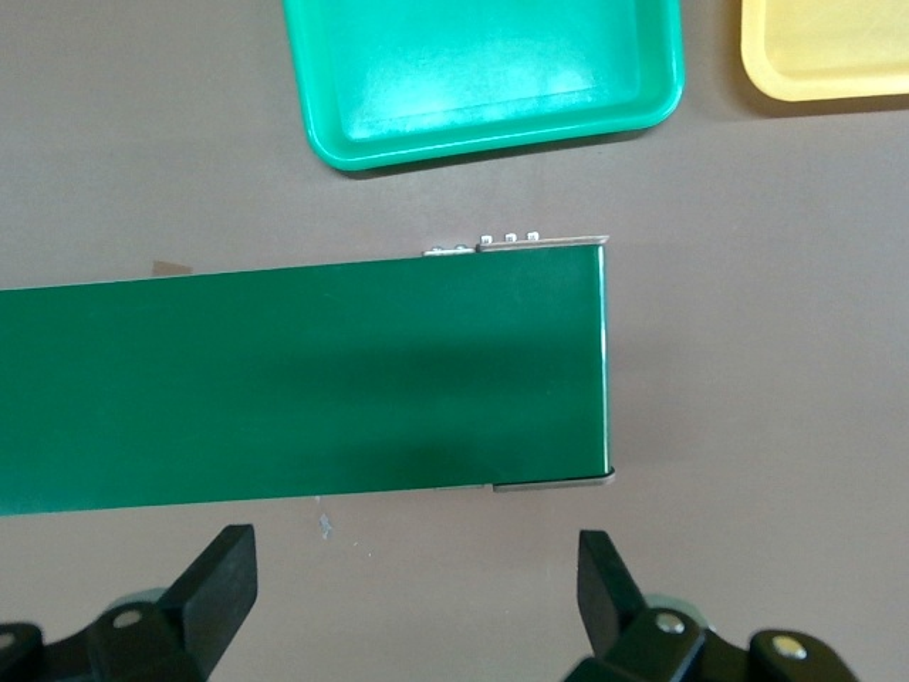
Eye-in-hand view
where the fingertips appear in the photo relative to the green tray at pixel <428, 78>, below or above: below
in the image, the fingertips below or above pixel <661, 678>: above
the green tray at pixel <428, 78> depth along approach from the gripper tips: 24.3 cm
